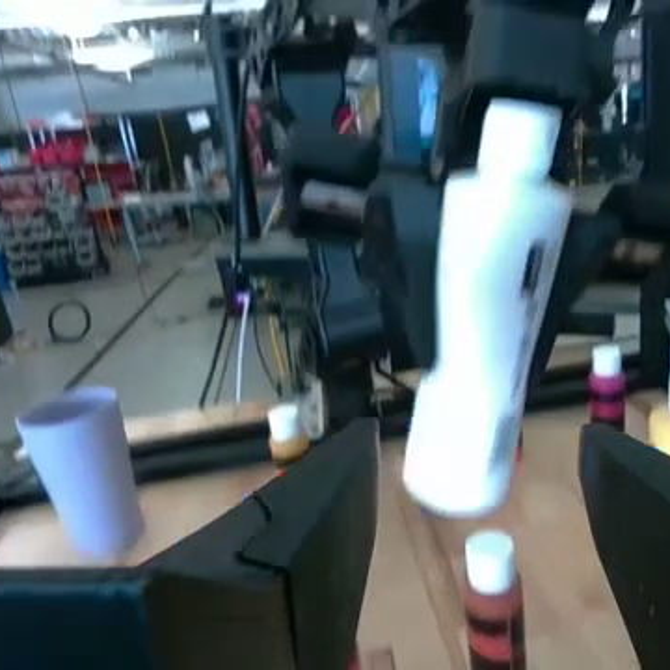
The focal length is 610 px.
tcp to the large white bottle at x=505, y=207 along the approach axis, how far
Answer in centimeters. No need to be exact. Answer in JSON. -> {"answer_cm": 12}
Quick one: fingertip distance to the white cap at x=488, y=546, in centimeters? No need to be exact. Answer in JSON. -> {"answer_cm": 24}
How far to the left or right of where the gripper is pointing is the large white bottle at x=505, y=207, in centimeters? No need to be exact. Answer in JSON. Count right as positive. -> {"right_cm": 2}
